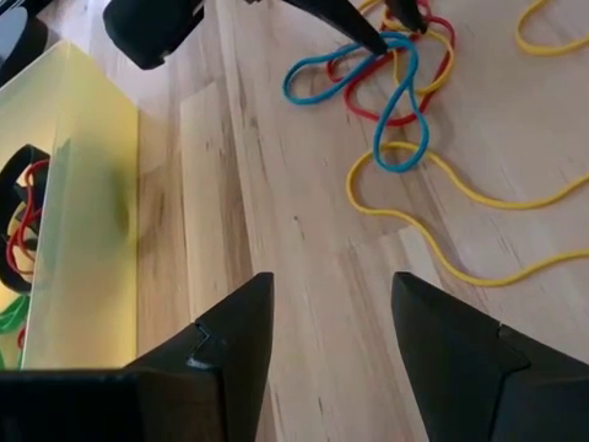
> Find the real distance, not the image one, between the spot at pixel 361,227 and the spot at pixel 339,422. Answer in cm.
Close to 8.3 centimeters.
> is the spot at pixel 546,97 more distant from the lens than the spot at pixel 237,197
Yes or no?
No.
> If I'm looking through this camera, how far away is the spot at pixel 361,227 in cm?
The camera is 18.4 centimeters from the spot at pixel 361,227.
> For this image, determine the depth of the spot at pixel 232,346. Answer in cm.
6.6 centimeters or so.
> Measure the spot at pixel 232,346 to the spot at pixel 546,97, straight line. Answer in cm.
Close to 16.9 centimeters.
> Work out how far the spot at pixel 329,179 is from the camera's viewpoint. Answer in cm.
About 20.4 centimeters from the camera.
> Say the depth of the spot at pixel 486,240. Answer in cm.
I'd estimate 15.4 centimeters.
> At what distance from the camera does the spot at pixel 339,422 appear in cm?
I'd say 15.5 centimeters.
